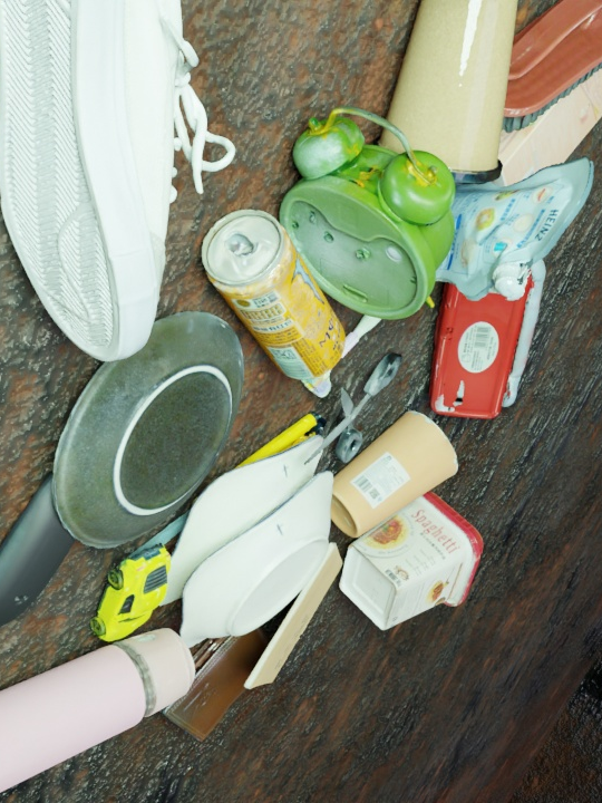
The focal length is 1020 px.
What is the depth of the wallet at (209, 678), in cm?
99.8
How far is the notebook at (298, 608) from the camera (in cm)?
100.0
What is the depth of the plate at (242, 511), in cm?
85.6
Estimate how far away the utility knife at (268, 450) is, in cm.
83.5
